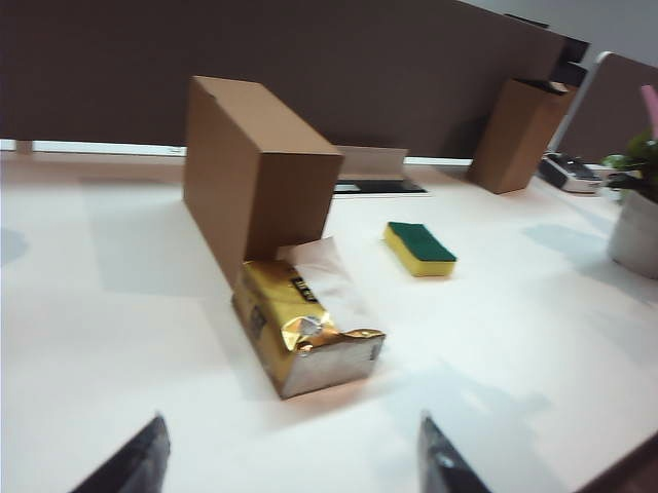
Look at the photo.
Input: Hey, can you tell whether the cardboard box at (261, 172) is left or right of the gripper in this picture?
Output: left
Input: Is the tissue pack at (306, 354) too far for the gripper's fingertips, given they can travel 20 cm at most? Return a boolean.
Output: True
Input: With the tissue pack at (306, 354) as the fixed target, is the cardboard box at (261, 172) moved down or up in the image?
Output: down
